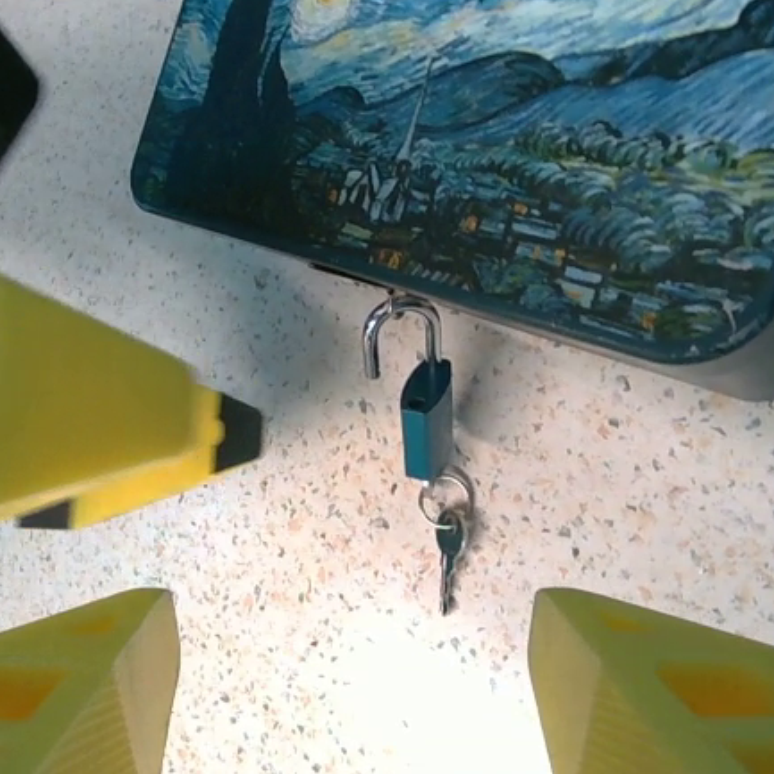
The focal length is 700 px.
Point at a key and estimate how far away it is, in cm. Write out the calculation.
Location: (453, 538)
Edges: (451, 510), (451, 606)
Apparent size = 606 - 510 = 96 px
Real size ≈ 2.8 cm
Distance = focal length * real size / apparent size = 700 * 2.8 / 96 = 20.4 cm
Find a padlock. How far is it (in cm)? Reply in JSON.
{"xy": [424, 401], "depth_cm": 18.1}
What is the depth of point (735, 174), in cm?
10.4
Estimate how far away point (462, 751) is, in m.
0.19
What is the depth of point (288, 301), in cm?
26.2
